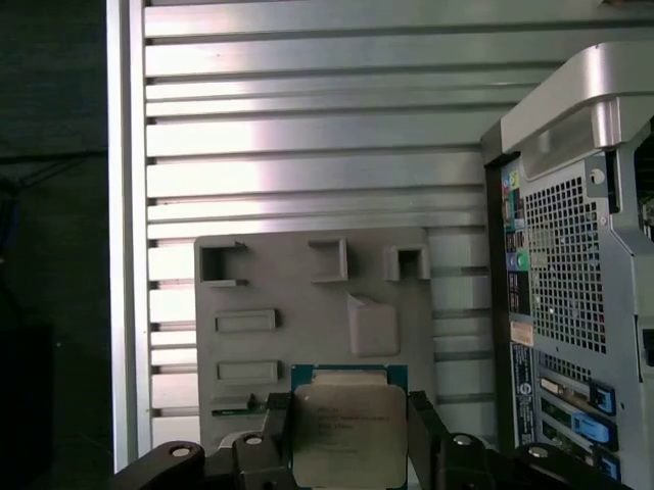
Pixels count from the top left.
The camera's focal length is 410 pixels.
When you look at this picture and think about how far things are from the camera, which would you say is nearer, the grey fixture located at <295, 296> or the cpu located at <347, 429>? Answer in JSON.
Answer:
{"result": "cpu"}
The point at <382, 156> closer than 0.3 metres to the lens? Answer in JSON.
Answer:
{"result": false}
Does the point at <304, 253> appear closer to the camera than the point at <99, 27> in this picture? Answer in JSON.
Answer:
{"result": true}
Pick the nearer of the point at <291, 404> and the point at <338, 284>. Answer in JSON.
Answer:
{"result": "point at <291, 404>"}
